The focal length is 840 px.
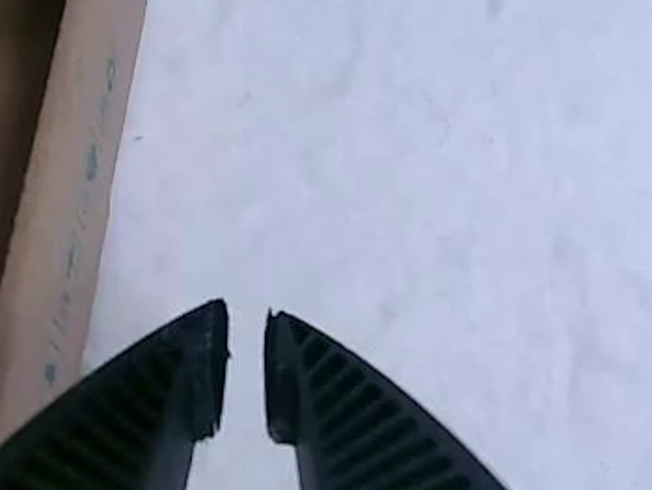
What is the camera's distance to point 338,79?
0.788ft

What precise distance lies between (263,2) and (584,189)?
0.107 meters

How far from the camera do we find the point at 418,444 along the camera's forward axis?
106mm

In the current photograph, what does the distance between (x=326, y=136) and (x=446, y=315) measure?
2.36 inches

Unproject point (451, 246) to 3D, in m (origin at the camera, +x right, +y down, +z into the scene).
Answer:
(0.033, 0.000, 0.220)

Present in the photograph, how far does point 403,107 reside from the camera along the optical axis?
237 millimetres

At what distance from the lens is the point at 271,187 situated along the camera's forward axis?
0.742 feet

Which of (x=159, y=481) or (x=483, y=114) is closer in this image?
(x=159, y=481)

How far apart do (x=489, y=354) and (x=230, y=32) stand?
0.118 metres

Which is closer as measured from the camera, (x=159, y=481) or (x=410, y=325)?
(x=159, y=481)

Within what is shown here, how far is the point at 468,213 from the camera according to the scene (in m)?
0.224

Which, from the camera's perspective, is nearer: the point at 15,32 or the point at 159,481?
the point at 159,481

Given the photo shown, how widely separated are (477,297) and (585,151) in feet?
0.178

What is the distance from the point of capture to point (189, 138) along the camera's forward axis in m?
0.231

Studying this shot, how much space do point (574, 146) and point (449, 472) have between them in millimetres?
154

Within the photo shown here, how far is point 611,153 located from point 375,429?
15.2 cm

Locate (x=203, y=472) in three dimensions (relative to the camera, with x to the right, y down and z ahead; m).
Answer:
(-0.029, 0.053, 0.196)

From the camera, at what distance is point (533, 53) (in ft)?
0.807

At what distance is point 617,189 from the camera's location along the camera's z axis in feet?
0.754

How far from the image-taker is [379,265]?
21.7 cm

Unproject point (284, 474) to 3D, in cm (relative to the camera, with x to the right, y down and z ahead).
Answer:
(-1.0, 5.3, 19.5)
